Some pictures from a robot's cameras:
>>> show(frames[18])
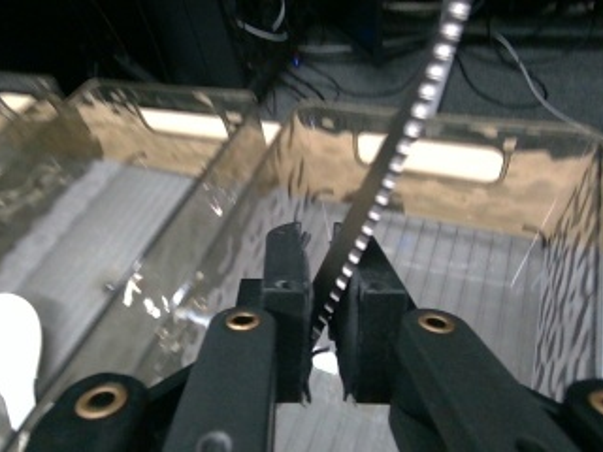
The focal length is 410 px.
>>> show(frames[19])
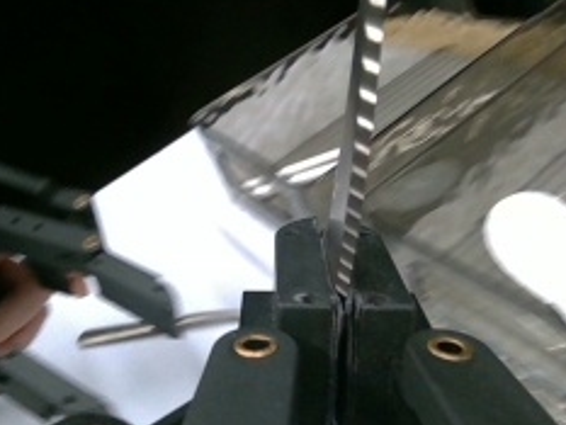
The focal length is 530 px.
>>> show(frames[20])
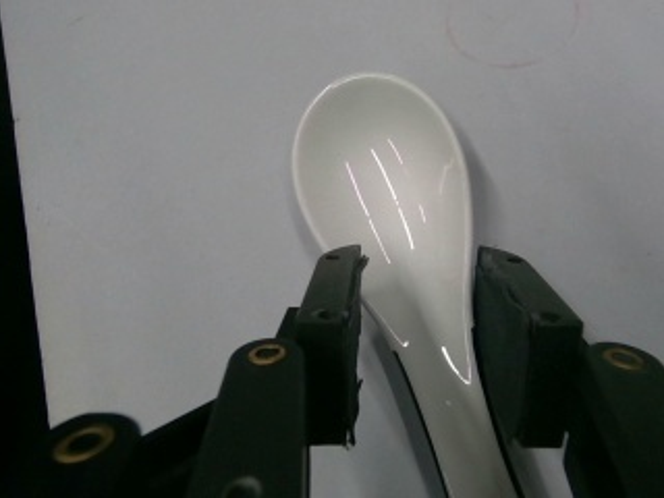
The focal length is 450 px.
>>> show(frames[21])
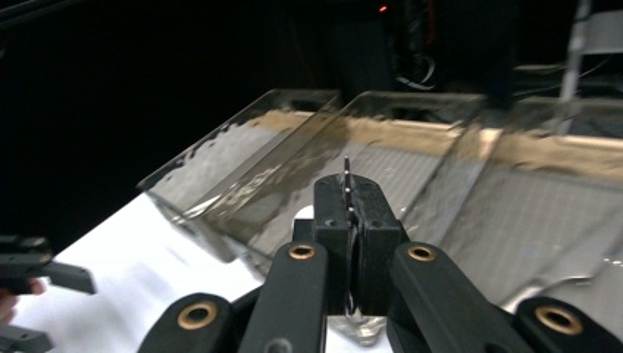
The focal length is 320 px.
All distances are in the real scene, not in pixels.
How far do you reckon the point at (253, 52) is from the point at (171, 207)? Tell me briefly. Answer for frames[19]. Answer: 796 mm
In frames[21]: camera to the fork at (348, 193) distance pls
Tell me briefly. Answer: It's 95 mm away.
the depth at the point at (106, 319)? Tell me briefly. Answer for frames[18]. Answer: 177 mm.
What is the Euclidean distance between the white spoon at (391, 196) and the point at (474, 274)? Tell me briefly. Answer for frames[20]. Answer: Close to 26 mm.
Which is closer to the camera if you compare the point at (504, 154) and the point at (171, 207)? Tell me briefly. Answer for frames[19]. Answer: The point at (504, 154), I think.
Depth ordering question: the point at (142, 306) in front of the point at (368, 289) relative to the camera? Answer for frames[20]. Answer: no
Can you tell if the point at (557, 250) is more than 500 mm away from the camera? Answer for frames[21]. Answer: no
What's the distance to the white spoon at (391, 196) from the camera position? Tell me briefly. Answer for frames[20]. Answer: Approximately 102 mm.
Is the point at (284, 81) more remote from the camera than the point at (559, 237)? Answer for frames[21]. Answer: yes
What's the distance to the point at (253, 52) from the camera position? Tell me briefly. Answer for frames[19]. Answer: That's 1170 mm.
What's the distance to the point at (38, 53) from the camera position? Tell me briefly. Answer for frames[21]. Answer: 754 mm, roughly.
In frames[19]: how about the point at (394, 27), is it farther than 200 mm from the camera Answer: yes
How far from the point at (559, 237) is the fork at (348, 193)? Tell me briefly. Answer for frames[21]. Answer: Approximately 262 mm.
